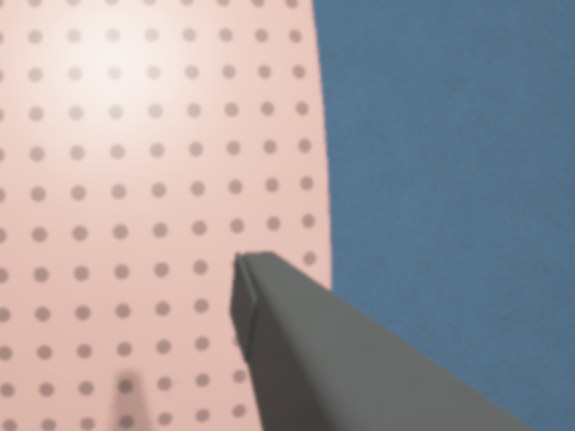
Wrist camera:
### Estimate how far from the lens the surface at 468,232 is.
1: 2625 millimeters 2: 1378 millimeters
2

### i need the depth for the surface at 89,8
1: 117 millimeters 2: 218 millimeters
2

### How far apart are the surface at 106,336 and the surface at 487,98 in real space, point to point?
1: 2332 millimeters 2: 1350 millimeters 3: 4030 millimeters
2

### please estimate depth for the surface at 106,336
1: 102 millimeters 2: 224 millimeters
2

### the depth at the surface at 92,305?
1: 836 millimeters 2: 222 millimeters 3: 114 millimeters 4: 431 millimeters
2

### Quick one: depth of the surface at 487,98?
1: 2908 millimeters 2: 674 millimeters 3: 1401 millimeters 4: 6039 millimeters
3

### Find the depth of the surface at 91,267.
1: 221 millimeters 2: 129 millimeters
1

